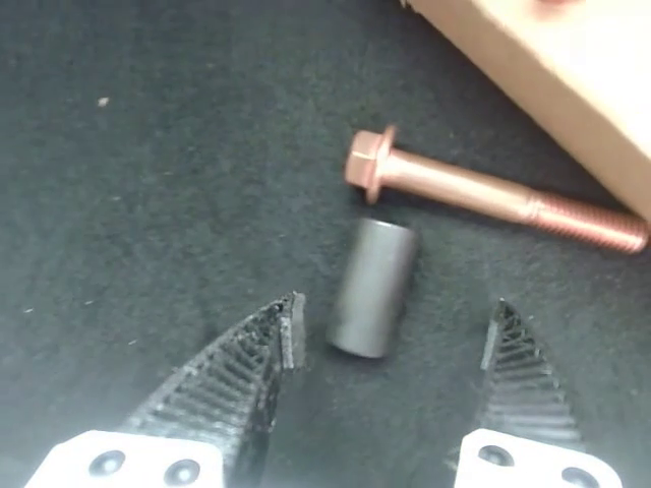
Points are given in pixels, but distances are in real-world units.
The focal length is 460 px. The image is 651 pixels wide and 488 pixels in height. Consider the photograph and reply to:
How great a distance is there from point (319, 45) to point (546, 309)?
0.313 feet

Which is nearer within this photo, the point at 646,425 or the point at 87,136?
the point at 646,425

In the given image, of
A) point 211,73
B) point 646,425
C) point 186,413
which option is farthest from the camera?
point 211,73

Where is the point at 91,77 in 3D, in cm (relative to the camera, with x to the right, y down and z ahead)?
(-7.5, -5.2, 15.1)

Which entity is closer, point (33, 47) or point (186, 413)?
point (186, 413)

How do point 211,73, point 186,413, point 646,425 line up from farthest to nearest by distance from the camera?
point 211,73
point 646,425
point 186,413

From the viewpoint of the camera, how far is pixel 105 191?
0.150 m

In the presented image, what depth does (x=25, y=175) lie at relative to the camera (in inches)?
6.20

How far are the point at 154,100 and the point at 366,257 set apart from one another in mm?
84

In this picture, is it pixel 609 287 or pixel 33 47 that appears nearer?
pixel 609 287

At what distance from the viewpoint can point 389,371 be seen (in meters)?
0.133

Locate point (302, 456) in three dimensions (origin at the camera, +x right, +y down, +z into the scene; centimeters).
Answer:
(-0.6, 6.6, 13.9)

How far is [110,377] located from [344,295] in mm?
85

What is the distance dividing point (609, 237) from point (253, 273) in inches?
3.75

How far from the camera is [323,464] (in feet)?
0.452

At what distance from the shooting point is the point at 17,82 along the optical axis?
15.8 centimetres

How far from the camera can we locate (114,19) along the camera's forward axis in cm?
14.8

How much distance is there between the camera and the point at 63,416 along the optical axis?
15.6 centimetres

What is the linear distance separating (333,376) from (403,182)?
60 mm

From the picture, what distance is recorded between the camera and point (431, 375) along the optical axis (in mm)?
130

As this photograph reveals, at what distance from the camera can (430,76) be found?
0.416 feet

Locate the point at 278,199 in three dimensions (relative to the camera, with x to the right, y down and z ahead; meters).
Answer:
(-0.013, -0.011, 0.136)

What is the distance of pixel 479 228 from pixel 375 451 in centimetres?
7.1
